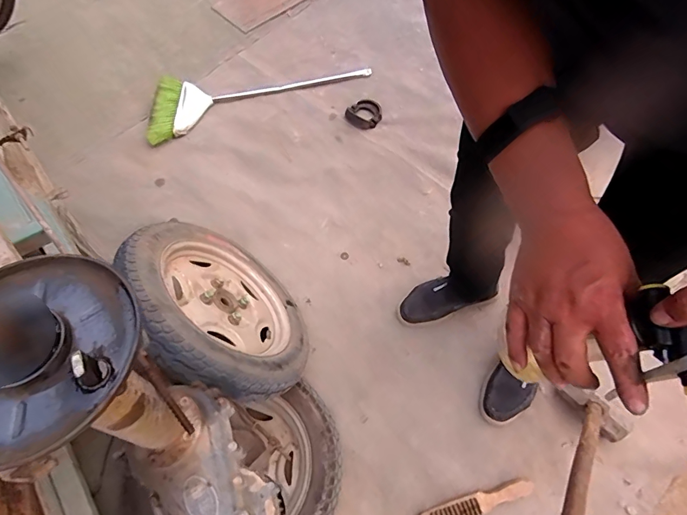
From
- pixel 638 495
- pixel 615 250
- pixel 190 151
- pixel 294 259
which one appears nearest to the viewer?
pixel 615 250

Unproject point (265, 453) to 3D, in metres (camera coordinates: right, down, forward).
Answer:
(-0.154, 0.389, 0.822)

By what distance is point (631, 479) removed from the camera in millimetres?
869

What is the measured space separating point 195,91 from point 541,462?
4.792 ft

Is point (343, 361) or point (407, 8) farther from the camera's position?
point (407, 8)

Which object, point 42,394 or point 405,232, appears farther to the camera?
point 405,232

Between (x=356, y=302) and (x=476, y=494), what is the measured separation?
0.50 meters

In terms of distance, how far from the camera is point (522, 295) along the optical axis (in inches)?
14.16

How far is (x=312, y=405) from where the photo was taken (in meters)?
0.89

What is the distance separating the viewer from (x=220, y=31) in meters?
1.56

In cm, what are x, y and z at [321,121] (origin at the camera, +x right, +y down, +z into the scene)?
(-7.3, -45.0, 137.3)

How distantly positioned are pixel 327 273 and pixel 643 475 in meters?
0.84

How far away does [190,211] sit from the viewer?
122.7 cm

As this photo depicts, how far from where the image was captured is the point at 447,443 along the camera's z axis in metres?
0.91

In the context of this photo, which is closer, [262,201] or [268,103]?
[262,201]

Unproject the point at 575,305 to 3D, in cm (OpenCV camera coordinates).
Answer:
(18.3, 3.8, 32.5)

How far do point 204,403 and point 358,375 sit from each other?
523 mm

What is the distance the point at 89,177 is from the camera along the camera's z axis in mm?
1224

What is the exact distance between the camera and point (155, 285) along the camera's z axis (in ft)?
2.34

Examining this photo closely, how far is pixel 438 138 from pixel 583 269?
1.12 m

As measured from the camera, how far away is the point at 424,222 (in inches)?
46.60

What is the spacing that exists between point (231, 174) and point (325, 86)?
458 mm

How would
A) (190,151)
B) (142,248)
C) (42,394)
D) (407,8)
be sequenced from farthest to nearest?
(407,8)
(190,151)
(142,248)
(42,394)
